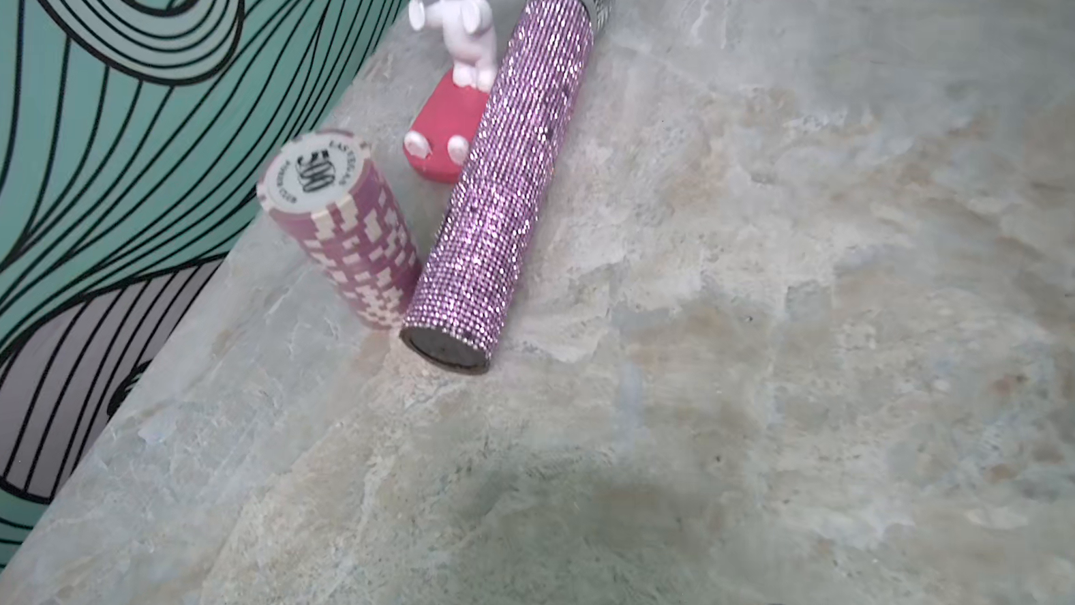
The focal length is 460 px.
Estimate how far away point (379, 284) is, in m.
0.187
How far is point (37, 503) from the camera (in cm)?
23.1
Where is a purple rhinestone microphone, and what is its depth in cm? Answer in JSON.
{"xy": [457, 313], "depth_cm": 17.1}
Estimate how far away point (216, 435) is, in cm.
20.1
